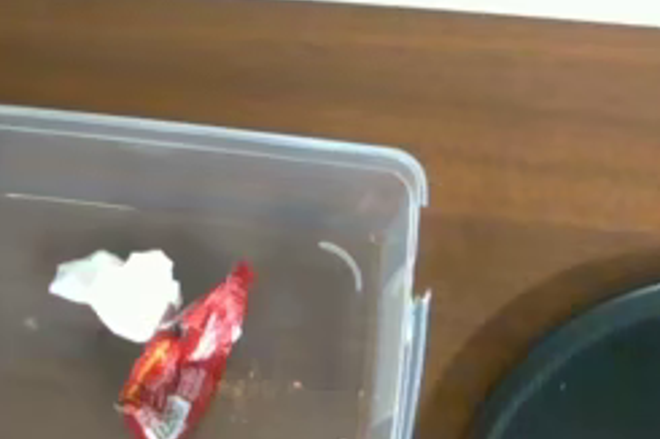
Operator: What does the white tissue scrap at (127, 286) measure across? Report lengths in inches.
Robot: 2.3 in
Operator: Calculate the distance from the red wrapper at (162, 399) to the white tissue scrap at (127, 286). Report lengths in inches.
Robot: 2.6 in
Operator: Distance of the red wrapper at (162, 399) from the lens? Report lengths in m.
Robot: 0.488 m
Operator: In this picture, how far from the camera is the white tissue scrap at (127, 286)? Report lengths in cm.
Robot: 49.8 cm
